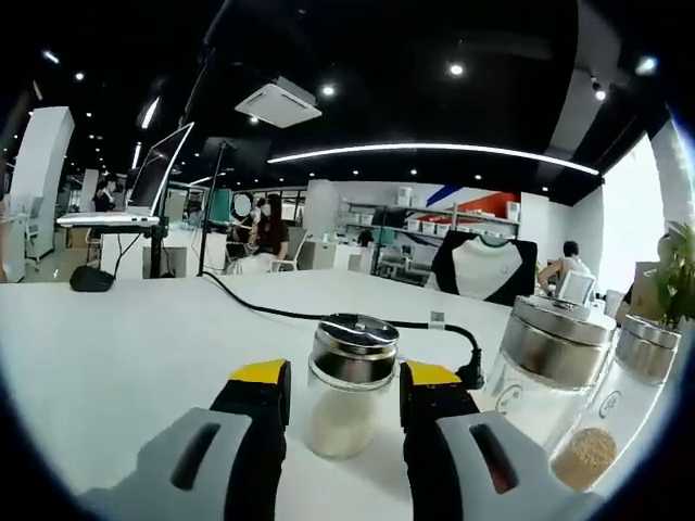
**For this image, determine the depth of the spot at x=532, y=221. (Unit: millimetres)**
Its depth is about 3433mm.

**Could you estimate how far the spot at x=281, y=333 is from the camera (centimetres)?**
27.9cm.

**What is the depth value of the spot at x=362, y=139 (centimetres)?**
Looks like 399.9cm.

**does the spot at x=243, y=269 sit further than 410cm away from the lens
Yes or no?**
No.

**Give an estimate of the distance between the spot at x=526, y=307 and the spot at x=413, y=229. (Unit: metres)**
I get 5.029m.

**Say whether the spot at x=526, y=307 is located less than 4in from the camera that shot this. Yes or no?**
Yes.

